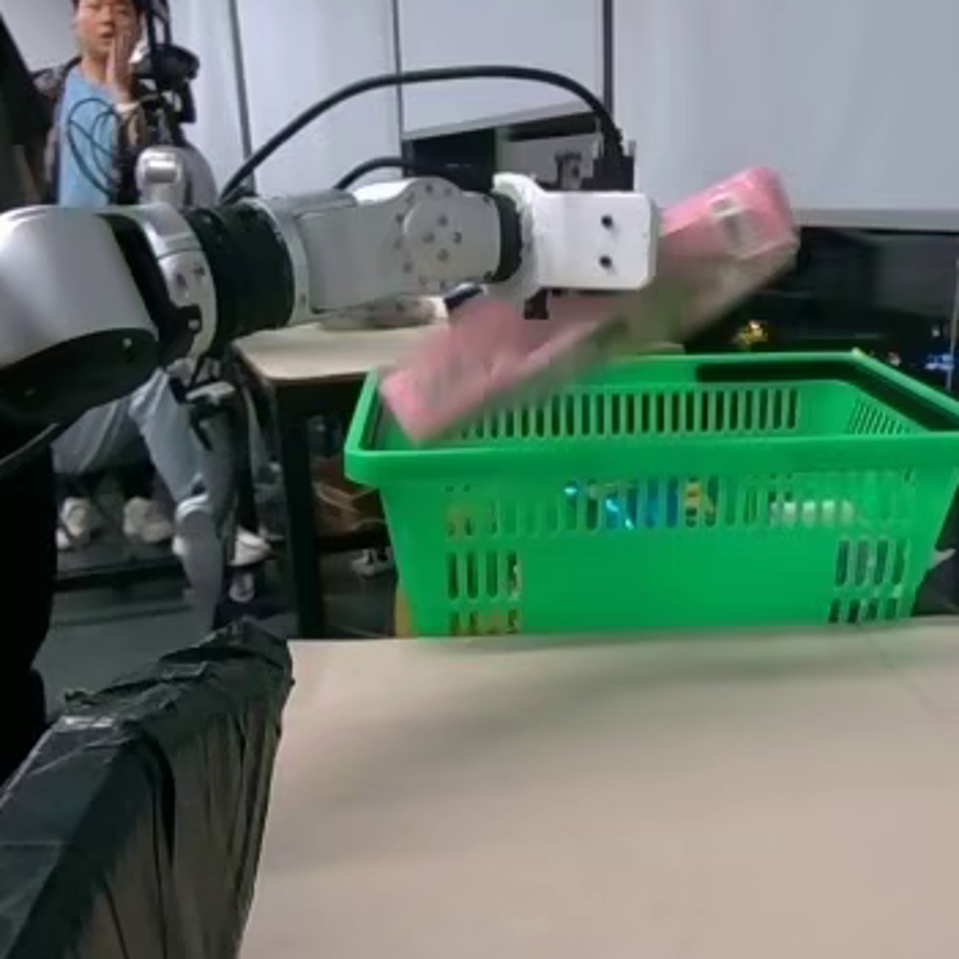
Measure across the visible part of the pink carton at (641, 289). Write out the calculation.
True span ≈ 23.2 cm
Edges: (392, 408), (791, 218)
Span in the image = √((791 − 392)² + (408 − 218)²) = 442 px
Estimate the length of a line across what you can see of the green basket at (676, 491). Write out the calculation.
True span ≈ 34.2 cm
Edges: (385, 502), (958, 482)
Span in the image = √((958 − 385)² + (502 − 482)²) = 573 px
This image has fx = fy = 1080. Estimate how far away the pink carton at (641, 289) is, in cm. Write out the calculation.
Distance from the camera = focal length × true span / span in the image = 1080 × 23.2 / 442 = 56.7 cm
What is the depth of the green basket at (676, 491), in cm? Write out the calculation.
Distance from the camera = focal length × true span / span in the image = 1080 × 34.2 / 573 = 64.5 cm
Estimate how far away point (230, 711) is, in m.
0.086
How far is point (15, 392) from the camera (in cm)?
38.4
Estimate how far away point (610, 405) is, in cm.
85.2
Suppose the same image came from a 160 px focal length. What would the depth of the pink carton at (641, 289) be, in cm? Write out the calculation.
Distance from the camera = focal length × true span / span in the image = 160 × 23.2 / 442 = 8.4 cm
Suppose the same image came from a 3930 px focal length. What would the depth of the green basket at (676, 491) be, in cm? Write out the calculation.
Distance from the camera = focal length × true span / span in the image = 3930 × 34.2 / 573 = 234.6 cm
